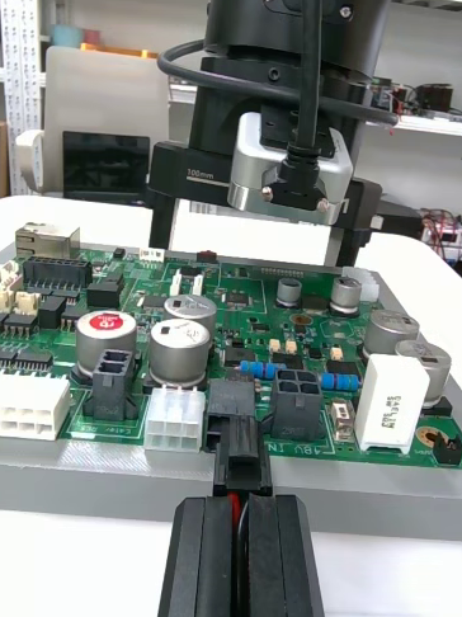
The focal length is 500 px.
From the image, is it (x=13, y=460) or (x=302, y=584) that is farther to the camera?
(x=13, y=460)

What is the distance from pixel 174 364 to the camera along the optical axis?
6.11 inches

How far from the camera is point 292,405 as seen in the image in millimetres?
139

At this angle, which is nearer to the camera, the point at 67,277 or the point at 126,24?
the point at 67,277

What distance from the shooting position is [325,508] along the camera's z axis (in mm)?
127

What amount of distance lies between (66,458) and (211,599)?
6.0 cm

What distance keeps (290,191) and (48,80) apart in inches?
70.28

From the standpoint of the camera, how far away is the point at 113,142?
1753mm

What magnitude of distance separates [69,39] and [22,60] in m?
0.271

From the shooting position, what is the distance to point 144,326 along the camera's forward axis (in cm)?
19.7

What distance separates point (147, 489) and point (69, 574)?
0.040 meters

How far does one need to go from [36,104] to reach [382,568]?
245.8cm

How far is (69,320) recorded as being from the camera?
0.191 m

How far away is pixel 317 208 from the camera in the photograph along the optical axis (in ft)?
0.520

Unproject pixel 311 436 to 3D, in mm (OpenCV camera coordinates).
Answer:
(23, 36, 141)

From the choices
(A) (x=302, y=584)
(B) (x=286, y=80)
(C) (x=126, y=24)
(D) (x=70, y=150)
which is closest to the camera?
(A) (x=302, y=584)

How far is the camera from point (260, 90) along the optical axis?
0.628ft

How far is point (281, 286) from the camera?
225 millimetres

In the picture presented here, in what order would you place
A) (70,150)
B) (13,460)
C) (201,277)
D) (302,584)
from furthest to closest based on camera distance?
(70,150) → (201,277) → (13,460) → (302,584)

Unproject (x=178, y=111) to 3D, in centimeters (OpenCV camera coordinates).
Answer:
(-26.5, -99.7, 247.6)

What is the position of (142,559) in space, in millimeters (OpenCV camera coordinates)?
(-24, 69, 140)

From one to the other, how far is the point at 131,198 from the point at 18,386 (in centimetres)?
173.0

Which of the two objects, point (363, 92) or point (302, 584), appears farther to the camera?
point (363, 92)
